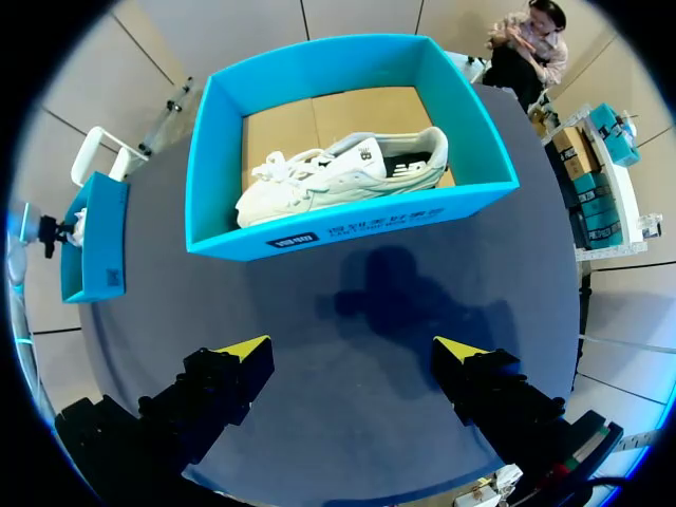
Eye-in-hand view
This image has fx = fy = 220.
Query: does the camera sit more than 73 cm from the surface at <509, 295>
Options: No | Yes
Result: No
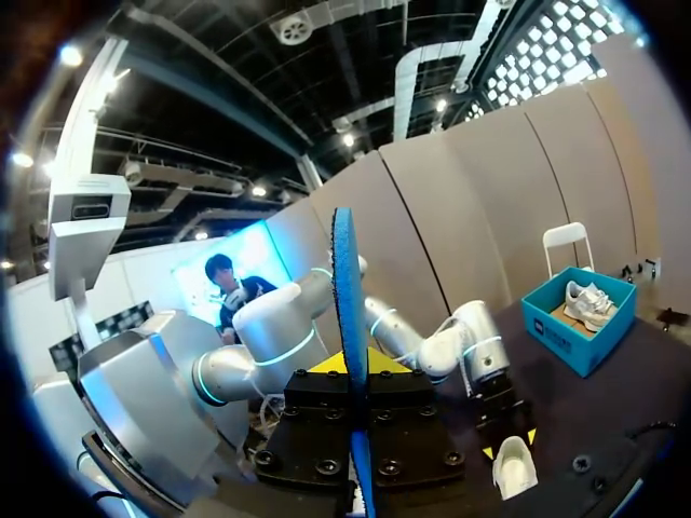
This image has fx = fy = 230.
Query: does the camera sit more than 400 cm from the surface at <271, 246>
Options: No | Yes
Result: No
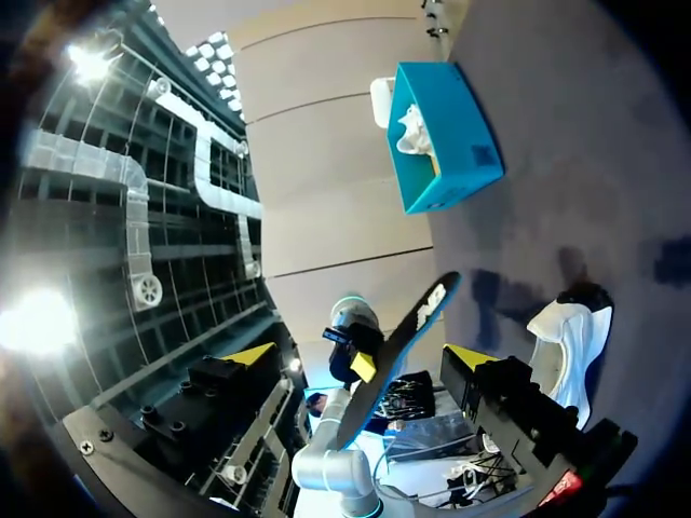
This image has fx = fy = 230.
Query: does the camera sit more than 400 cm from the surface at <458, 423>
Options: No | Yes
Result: No
